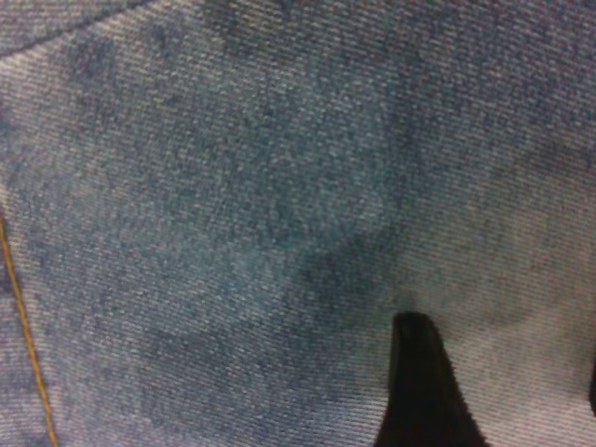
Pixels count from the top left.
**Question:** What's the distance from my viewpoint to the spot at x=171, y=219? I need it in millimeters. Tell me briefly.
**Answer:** Estimated at 113 millimetres.

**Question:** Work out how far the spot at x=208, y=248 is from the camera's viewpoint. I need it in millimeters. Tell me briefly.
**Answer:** Roughly 115 millimetres from the viewpoint.

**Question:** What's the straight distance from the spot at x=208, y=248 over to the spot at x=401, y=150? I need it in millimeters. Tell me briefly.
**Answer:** Close to 43 millimetres.

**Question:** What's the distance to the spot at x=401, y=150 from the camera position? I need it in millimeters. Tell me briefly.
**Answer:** The depth is 110 millimetres.

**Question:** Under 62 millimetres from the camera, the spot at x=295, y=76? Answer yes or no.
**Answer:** No.

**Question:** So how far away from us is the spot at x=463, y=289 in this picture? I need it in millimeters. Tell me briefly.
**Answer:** Roughly 117 millimetres from the viewpoint.

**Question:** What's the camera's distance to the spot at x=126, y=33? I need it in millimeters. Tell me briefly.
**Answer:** I'd say 104 millimetres.

